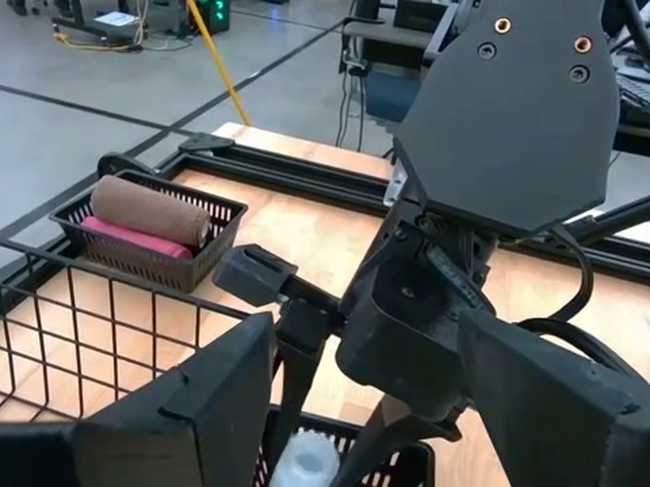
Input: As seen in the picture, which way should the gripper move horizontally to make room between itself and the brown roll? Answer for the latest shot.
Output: right
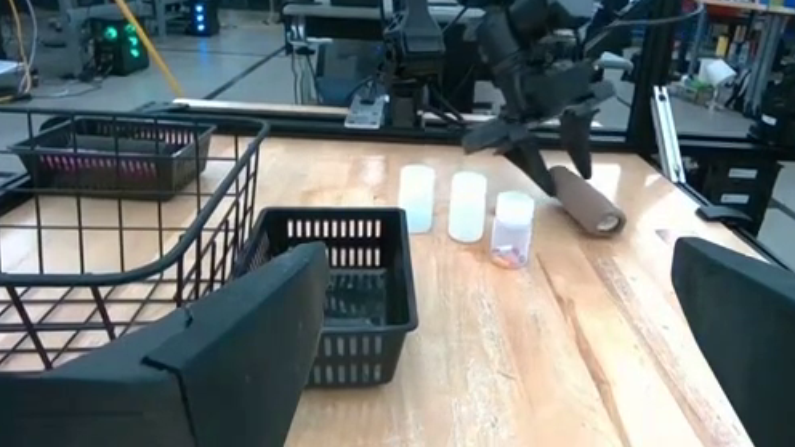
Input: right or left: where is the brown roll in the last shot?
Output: right
